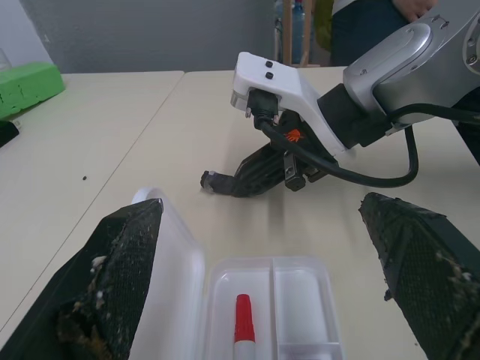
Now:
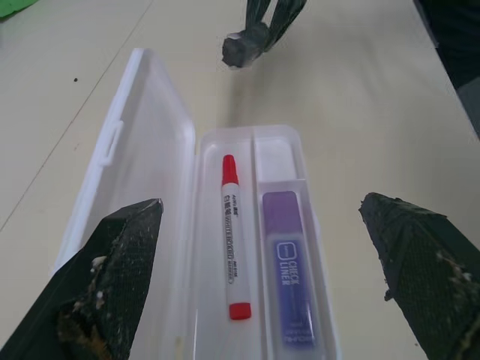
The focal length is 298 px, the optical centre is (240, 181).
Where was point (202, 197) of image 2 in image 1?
[210, 352]
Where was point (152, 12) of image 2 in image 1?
[168, 104]
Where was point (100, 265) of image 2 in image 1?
on the gripper
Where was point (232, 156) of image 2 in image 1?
[247, 296]
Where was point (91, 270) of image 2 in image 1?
on the gripper
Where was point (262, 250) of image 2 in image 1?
out of view
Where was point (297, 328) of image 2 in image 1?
out of view
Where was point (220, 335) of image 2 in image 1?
out of view
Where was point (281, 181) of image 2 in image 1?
[307, 333]
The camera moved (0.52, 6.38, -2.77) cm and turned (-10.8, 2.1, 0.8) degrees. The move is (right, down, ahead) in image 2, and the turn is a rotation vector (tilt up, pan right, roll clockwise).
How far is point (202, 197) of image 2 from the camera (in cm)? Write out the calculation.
Same point in image 1: (210, 352)
Lens distortion: small
Without the rotation = (210, 352) rotated by (10.8, -2.1, -0.8) degrees = (204, 285)
Disparity in y = 285 - 197 = 88 px
Pixels from centre = 285 - 181 = 104 px
Depth = (focal length × move down - pixels from centre × move ahead) / disparity = (298 × 6.38 - 104 × (-2.77)) / 88 = (1901.24 - (-288.08)) / 88 = 2189.32 / 88 = 24.9 cm
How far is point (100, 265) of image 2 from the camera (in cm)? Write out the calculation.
Same point in image 1: it moves with the camera, so can't triangulate
Depth ≈ 6.3 cm
